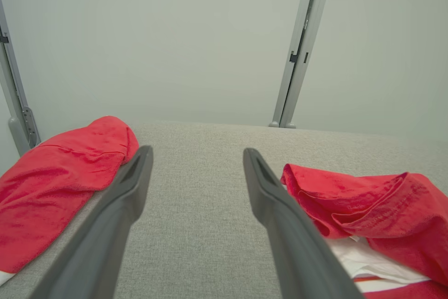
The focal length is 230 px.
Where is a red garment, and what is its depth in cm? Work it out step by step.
Location: (391, 209)
Edge pixels: (379, 251), (414, 173)
Span in pixels = sqrt((414 - 379)^2 + (251 - 173)^2) = 85 px
Actual span: about 8.7 cm
Depth = focal length * actual span / span in pixels = 230 * 8.7 / 85 = 23.5 cm
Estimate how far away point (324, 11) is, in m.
0.708
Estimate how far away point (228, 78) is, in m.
0.815
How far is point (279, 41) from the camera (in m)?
0.755
